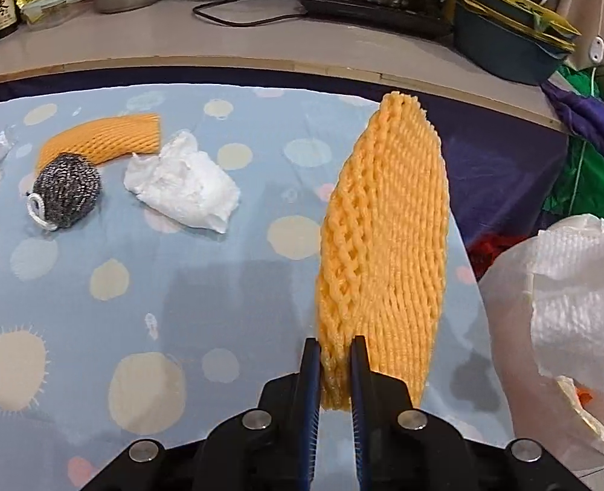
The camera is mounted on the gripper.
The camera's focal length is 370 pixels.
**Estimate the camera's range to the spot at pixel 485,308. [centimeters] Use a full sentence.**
From where the picture was taken, the spot at pixel 485,308 is about 29.7 cm away.

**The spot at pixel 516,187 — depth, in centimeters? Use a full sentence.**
Along the camera's viewing axis, the spot at pixel 516,187 is 68.1 cm out.

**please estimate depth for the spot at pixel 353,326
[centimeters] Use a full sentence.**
The depth of the spot at pixel 353,326 is 11.8 cm.

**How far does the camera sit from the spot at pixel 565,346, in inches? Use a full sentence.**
From where the picture was taken, the spot at pixel 565,346 is about 8.1 in away.

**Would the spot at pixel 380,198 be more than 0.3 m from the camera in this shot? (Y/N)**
N

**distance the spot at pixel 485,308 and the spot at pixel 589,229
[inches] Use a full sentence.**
A string stretched from the spot at pixel 485,308 to the spot at pixel 589,229 would measure 5.9 in.

